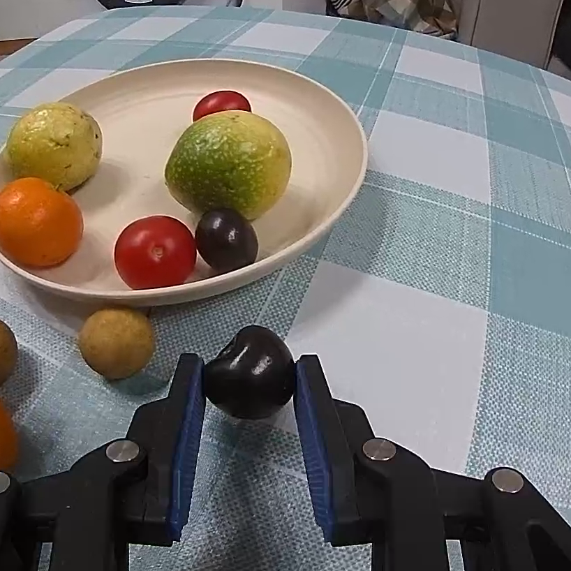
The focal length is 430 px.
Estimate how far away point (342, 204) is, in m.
0.161
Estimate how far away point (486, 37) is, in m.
0.700
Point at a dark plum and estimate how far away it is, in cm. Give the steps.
Position in the image: (250, 372)
Endpoints: (221, 409), (285, 344)
Size in pixels = √((285 − 221)² + (409 − 344)²) = 91 px
Physical size ≈ 2.6 cm
Distance = focal length × physical size / size in pixels = 430 × 2.6 / 91 = 12.3 cm
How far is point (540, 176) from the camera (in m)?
0.220
